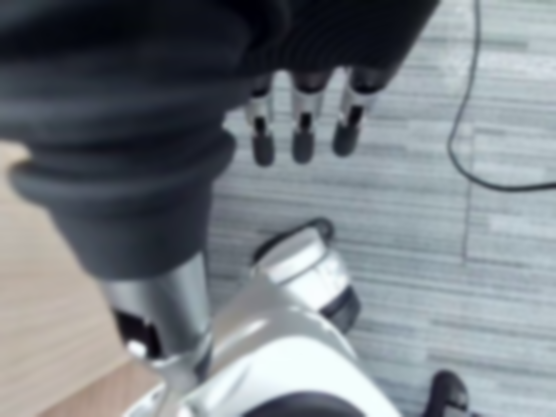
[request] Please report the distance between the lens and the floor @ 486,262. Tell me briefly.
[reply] Depth: 548 mm.
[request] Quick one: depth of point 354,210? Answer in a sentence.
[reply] It's 595 mm away.
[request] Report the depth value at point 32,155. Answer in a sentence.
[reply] I'd say 44 mm.
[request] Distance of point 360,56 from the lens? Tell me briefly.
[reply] Around 73 mm.
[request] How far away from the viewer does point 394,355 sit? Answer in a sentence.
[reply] It's 549 mm away.
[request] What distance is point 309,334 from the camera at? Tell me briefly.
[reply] Depth: 124 mm.
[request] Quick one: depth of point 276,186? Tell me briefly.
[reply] Close to 624 mm.
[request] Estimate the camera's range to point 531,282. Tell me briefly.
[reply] About 533 mm.
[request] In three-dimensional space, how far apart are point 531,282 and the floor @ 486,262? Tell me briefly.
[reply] Somewhere around 94 mm.
